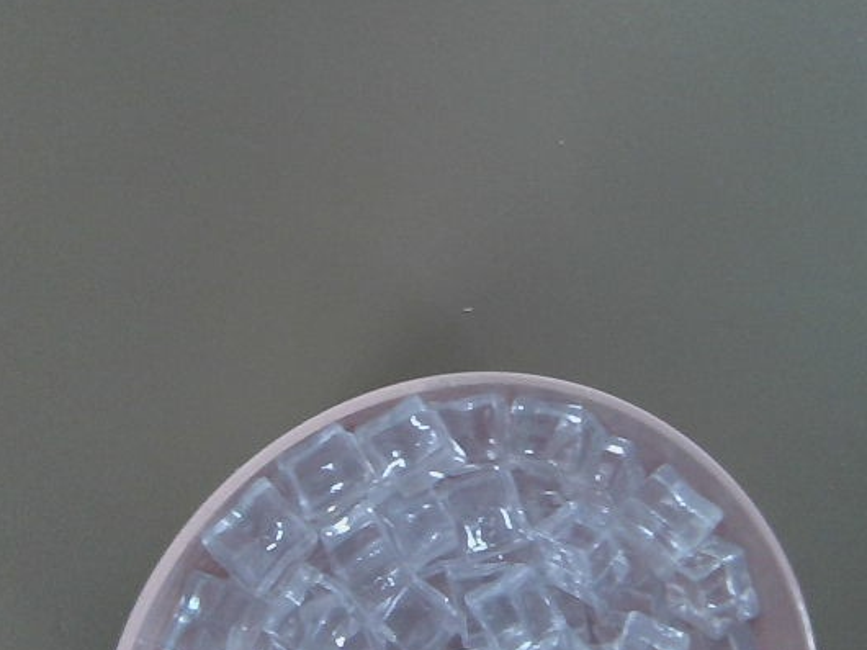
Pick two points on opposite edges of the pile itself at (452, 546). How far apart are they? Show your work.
Real span ≈ 15.2 cm
Endpoints: (205, 546), (736, 546)
Span in pixels = 736 − 205 = 531 px
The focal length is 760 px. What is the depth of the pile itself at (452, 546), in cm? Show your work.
Depth = focal length × real span ÷ span in pixels = 760 × 15.2 ÷ 531 = 21.8 cm
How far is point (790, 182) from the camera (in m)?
0.327
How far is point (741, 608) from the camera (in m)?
0.228
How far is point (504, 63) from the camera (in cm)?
30.4
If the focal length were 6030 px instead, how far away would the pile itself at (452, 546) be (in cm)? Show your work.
Depth = focal length × real span ÷ span in pixels = 6030 × 15.2 ÷ 531 = 172.6 cm
